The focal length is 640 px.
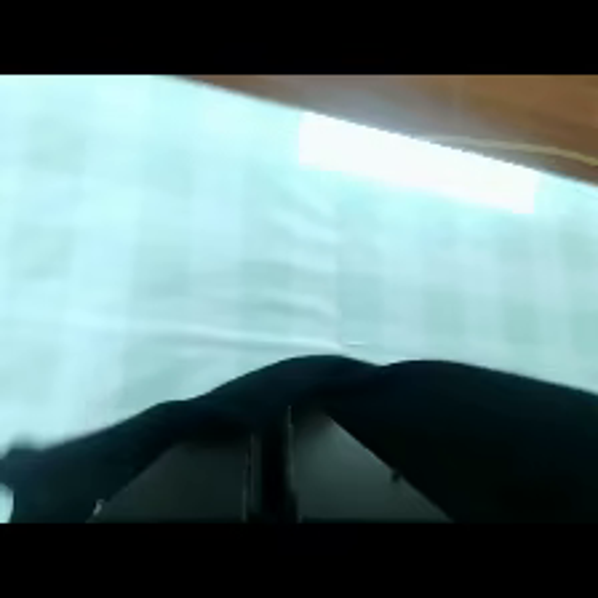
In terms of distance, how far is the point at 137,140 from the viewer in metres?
0.463

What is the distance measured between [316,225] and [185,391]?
0.169 meters

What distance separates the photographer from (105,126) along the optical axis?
0.457 metres

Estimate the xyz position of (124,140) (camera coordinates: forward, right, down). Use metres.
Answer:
(0.459, -0.111, -0.121)

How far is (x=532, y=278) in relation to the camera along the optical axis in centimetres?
56.6

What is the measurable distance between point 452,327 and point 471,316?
22 millimetres

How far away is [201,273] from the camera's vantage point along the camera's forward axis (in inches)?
17.77

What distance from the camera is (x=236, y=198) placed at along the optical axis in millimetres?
479

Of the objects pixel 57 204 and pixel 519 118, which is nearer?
pixel 57 204

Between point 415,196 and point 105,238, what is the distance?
263mm

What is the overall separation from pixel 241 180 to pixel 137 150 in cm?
7.9

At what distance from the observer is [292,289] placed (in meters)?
0.476

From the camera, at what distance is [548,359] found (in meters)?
0.546

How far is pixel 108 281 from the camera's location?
426mm

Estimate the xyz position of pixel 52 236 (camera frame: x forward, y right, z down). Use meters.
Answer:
(0.421, -0.149, -0.048)

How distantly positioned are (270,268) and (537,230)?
0.270 metres

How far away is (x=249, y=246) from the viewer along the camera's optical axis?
472mm

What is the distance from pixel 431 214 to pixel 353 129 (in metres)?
0.098

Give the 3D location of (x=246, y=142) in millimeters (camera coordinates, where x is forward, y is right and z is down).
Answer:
(497, -25, -129)
